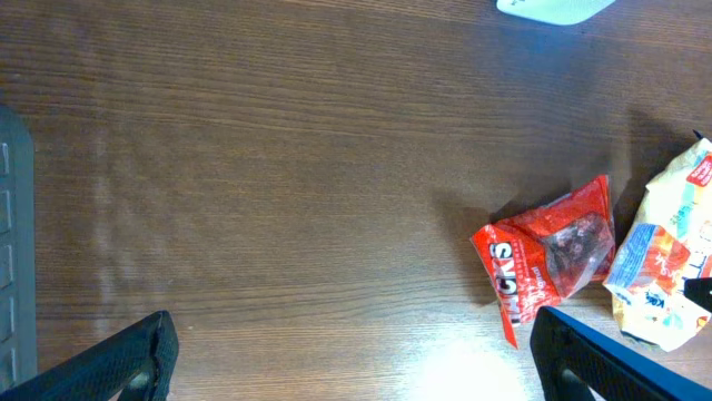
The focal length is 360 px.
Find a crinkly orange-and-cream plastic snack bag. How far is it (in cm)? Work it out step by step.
Location: (663, 255)
Edges: (658, 175), (658, 344)
Apparent size = 344 − 175 = 169 px
Actual size ≈ 16.8 cm
Depth = focal length × actual size / apparent size = 360 × 16.8 / 169 = 35.8 cm
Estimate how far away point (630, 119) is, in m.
0.371
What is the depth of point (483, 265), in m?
0.363
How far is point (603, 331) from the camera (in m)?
0.398
